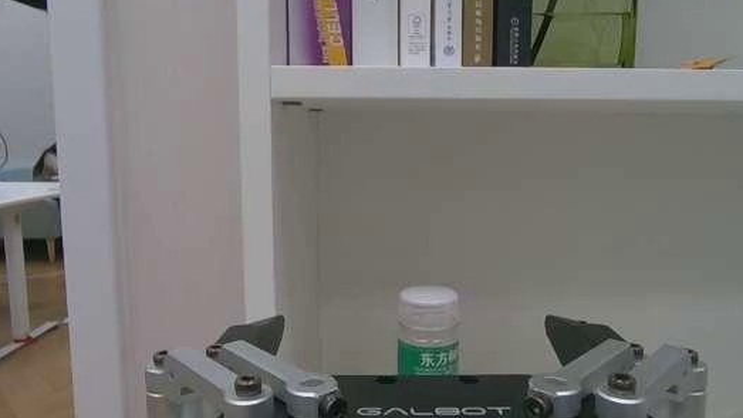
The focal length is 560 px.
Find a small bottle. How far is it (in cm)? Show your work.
Pixel: (428, 334)
Opposite edges: (398, 330), (458, 330)
Span in pixels = 458 - 398 = 60 px
Physical span ≈ 3.8 cm
Distance = focal length · physical span / span in pixels = 560 · 3.8 / 60 = 35.5 cm
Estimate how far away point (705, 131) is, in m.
0.561
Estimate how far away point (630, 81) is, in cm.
31.7
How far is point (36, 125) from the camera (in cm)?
446.9
